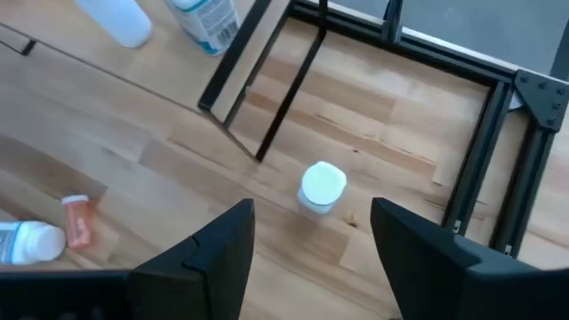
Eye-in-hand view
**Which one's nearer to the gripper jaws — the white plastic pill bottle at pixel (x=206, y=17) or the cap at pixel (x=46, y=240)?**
the white plastic pill bottle

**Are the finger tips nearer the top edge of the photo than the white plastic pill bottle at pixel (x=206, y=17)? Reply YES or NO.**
NO

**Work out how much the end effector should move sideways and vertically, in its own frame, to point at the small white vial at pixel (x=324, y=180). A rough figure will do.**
right by 21 mm / down by 57 mm

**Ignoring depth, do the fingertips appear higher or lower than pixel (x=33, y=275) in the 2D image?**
higher

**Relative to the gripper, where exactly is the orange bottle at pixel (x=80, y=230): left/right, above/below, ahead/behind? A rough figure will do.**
left by 276 mm / down by 153 mm / forward by 210 mm

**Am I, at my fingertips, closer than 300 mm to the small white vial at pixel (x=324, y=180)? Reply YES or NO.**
YES

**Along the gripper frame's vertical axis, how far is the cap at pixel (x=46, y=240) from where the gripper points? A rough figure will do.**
down by 151 mm

